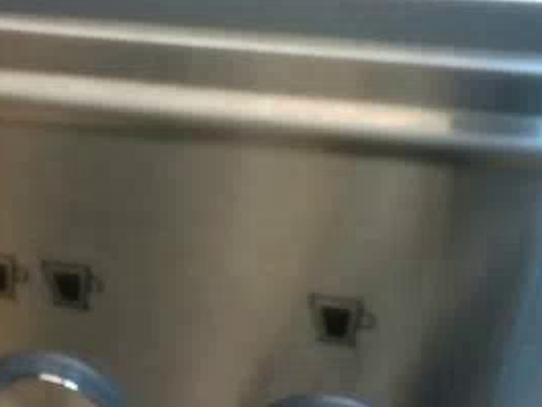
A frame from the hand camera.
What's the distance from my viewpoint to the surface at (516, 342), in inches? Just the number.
4.4
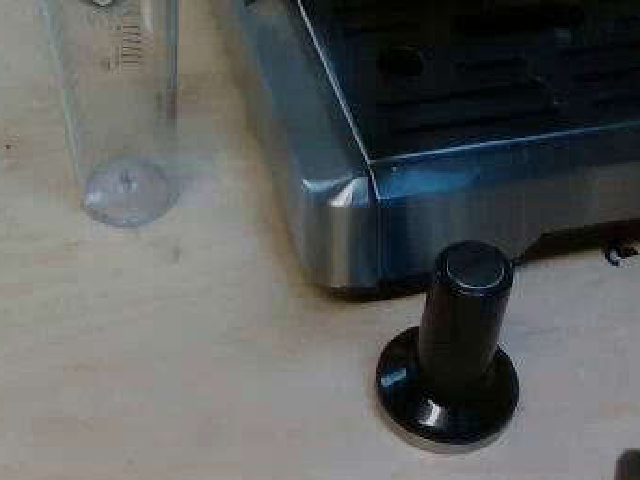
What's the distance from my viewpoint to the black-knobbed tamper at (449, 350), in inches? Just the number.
14.5
